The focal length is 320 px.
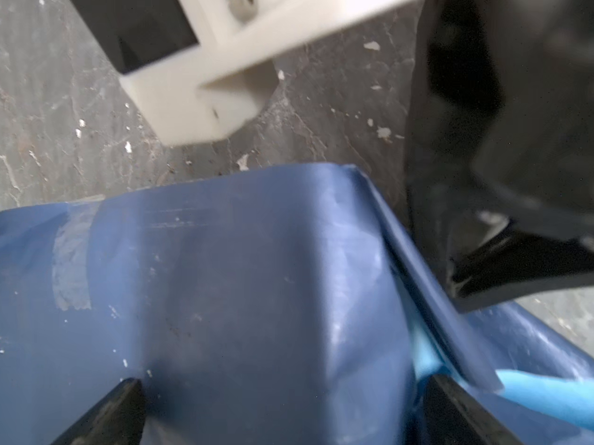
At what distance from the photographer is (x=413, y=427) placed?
0.092 m

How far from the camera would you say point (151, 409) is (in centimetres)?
10.1

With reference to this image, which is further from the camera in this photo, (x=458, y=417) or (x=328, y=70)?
(x=328, y=70)

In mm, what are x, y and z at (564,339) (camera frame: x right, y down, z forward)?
(92, 38, 111)

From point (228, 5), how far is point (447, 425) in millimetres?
109

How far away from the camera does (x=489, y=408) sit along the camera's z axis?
0.100m

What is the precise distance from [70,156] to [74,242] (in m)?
0.145

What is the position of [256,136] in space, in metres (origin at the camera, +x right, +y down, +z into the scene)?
(-0.022, -0.042, 0.166)

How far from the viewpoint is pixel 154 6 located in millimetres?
62

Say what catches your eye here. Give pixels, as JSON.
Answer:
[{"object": "wrapping paper", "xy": [227, 269]}]

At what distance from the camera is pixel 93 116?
21.8 centimetres

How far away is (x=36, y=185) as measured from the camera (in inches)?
9.62

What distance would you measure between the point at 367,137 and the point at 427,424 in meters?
0.104

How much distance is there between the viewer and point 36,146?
0.245m

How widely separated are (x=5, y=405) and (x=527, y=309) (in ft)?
0.700

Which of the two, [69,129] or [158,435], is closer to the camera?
[158,435]

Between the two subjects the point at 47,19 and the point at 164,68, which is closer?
the point at 164,68

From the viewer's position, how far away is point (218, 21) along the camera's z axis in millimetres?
62
